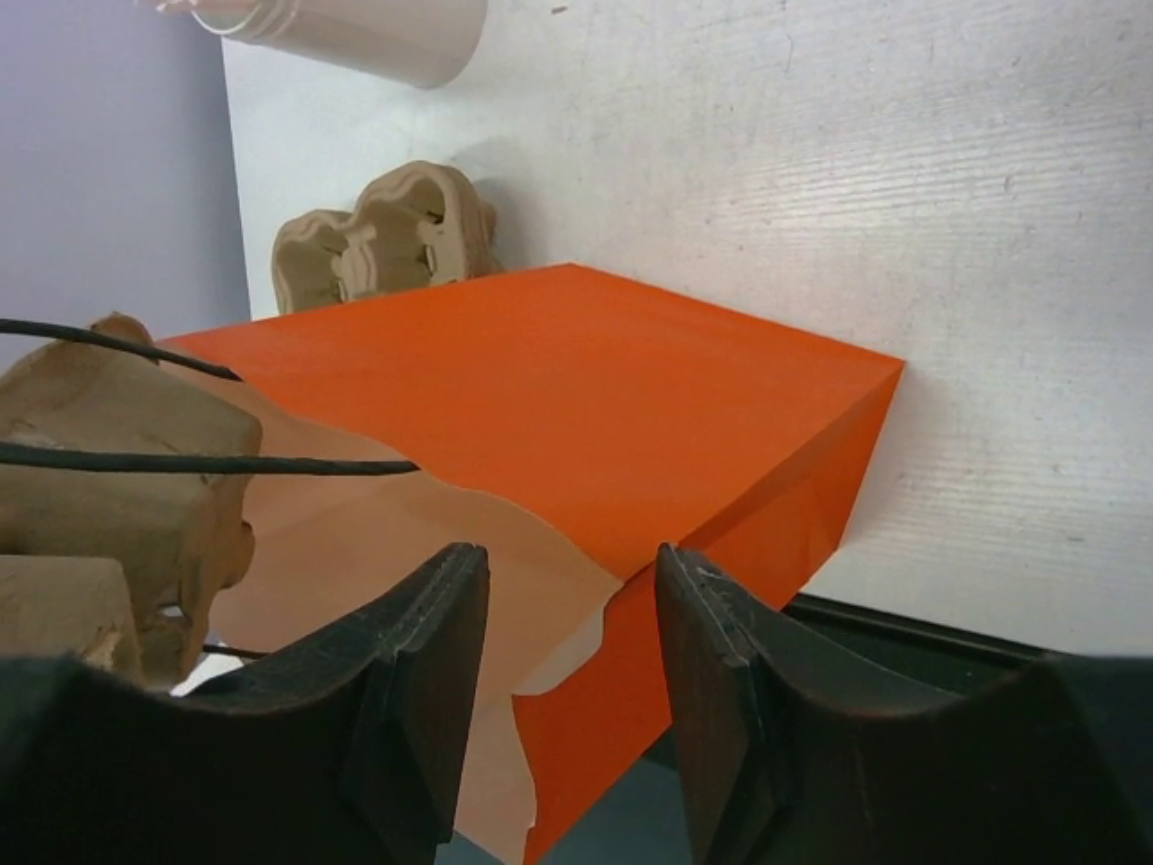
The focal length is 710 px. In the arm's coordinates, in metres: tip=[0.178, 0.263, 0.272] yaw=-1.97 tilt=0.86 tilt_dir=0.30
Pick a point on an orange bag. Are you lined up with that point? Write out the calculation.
Orange bag: pixel (723, 437)
Going straight down, the gripper lands at: (836, 385)
Gap right in the image ~ -0.013 m
Gap up in the image ~ -0.006 m
Image right, in the arm's axes = (cos(yaw), sin(yaw)) = (cos(-1.97), sin(-1.97)) = (-0.389, -0.921)
Image up, in the arm's axes = (-sin(yaw), cos(yaw)) = (0.921, -0.389)
Move = gap right * image right + gap up * image up = -0.013 * (-0.389, -0.921) + (-0.006) * (0.921, -0.389) = (0.000, 0.014) m
Target = tip + move = (0.178, 0.263) + (0.000, 0.014) = (0.178, 0.277) m
Distance to move = sqrt(0.000**2 + 0.014**2) = 0.014 m
Lined up (within 0.02 m)? 0.014 < 0.02, so yes
